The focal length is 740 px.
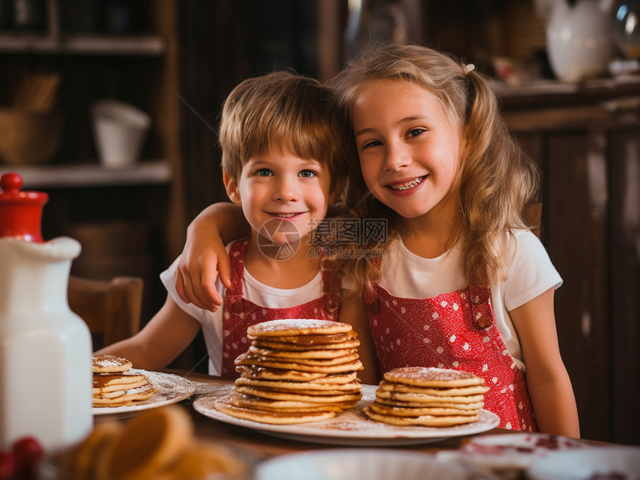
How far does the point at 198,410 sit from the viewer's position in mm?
958

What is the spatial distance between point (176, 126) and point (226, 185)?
1861mm

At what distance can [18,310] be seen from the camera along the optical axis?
0.73 m

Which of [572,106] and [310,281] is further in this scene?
[572,106]

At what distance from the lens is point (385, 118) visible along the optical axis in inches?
50.8

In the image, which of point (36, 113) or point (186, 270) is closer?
point (186, 270)

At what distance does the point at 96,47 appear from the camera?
313 cm

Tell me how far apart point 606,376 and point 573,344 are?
5.2 inches

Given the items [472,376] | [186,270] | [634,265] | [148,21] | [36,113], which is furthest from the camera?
[148,21]

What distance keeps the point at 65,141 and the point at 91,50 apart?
464 millimetres

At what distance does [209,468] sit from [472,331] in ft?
2.84

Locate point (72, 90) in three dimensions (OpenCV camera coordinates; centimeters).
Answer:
(-111, -67, 335)

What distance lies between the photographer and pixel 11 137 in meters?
2.91

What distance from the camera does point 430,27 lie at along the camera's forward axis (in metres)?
3.17

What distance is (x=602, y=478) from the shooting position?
642 millimetres

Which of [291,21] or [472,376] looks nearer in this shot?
[472,376]

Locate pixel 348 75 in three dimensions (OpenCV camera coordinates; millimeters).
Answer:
(56, -319, 1445)

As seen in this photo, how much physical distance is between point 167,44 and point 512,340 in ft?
7.99

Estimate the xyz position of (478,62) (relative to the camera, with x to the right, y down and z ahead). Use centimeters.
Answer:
(61, -68, 286)

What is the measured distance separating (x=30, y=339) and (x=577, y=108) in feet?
6.47

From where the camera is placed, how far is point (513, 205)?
1.40 m

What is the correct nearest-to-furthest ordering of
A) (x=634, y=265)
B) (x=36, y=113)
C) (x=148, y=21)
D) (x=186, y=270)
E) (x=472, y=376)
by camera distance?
(x=472, y=376) → (x=186, y=270) → (x=634, y=265) → (x=36, y=113) → (x=148, y=21)

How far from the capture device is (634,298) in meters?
2.17
